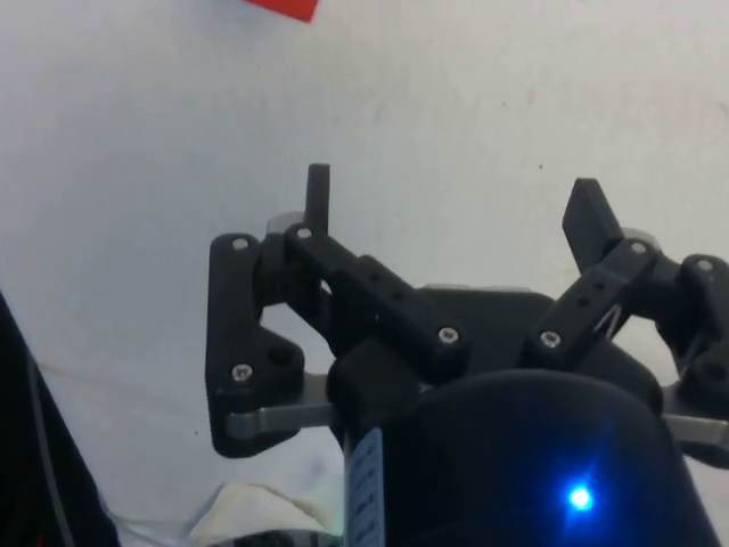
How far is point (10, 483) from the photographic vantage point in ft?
1.839

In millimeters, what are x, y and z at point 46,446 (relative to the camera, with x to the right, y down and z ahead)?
(-251, 126, 547)

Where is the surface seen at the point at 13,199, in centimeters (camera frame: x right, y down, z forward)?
(-25.1, -6.1, 49.7)

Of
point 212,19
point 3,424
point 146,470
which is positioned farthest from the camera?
point 146,470

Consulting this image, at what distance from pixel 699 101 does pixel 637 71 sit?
0.052 metres

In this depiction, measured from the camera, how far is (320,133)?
46.7 cm

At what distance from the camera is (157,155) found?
0.476 meters

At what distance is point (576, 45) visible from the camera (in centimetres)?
43.1

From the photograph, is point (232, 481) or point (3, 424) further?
point (232, 481)

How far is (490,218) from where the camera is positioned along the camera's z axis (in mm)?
517

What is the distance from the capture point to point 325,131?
0.466 metres

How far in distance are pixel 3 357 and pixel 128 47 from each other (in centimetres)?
29.1

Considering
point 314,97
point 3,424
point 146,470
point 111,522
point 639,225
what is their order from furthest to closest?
point 111,522 → point 146,470 → point 3,424 → point 639,225 → point 314,97

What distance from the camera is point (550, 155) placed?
48.3 centimetres

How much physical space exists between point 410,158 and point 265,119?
0.102 meters

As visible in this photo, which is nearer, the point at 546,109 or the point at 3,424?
the point at 546,109

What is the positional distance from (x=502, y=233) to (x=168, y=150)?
0.250 metres

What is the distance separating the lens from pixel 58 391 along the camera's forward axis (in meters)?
0.633

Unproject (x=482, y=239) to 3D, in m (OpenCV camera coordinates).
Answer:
(0.089, -0.035, 0.530)

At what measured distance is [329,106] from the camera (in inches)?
17.87

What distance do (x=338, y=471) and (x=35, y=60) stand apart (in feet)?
1.529

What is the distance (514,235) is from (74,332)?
0.370 metres

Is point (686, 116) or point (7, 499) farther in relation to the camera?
point (7, 499)
